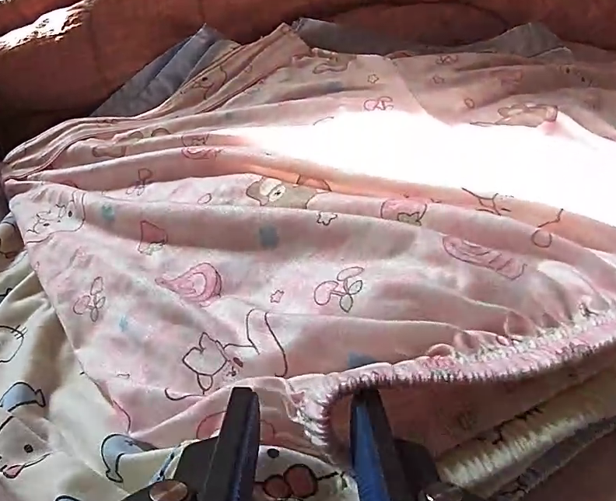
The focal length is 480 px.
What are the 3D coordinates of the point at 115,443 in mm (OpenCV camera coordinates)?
(-60, 59, 131)

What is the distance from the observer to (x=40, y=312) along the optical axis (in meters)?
0.20

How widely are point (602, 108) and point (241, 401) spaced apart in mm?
327

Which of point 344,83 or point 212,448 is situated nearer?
point 212,448

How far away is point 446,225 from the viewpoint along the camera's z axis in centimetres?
17.3

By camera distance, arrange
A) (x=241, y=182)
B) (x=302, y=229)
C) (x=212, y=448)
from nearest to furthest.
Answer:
(x=212, y=448)
(x=302, y=229)
(x=241, y=182)

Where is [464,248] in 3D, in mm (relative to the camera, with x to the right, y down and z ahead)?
(55, -1, 162)

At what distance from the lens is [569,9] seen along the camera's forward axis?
1.451 ft

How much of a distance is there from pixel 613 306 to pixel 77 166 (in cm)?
32.3

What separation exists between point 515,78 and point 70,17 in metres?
0.40

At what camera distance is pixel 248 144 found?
27.0 centimetres

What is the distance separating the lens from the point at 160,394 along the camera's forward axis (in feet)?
0.49

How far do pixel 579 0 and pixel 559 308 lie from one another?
1.650 feet

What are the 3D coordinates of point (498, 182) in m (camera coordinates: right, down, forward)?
(0.084, -0.031, 0.199)

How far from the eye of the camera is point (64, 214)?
0.26 m

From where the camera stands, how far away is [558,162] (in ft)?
0.73

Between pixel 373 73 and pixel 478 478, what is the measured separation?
0.961 feet

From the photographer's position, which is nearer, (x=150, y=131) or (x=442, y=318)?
(x=442, y=318)

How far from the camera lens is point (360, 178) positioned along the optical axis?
0.21m

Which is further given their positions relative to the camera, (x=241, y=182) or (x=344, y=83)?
(x=344, y=83)

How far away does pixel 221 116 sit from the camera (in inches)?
12.55

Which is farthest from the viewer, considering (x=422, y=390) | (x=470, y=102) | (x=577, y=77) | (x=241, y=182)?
(x=577, y=77)

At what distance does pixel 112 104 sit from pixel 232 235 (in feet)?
0.91
